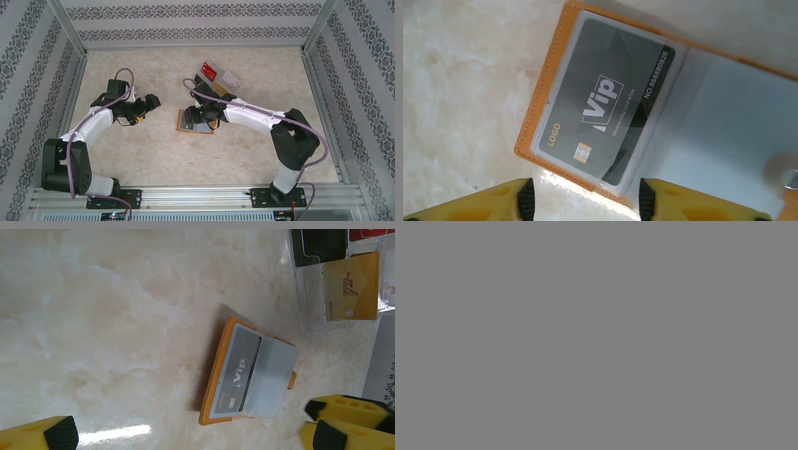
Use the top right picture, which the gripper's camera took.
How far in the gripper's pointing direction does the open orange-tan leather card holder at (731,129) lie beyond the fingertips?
The axial distance from the jaws to the open orange-tan leather card holder at (731,129) is 3.5cm.
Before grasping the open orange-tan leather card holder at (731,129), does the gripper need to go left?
No.
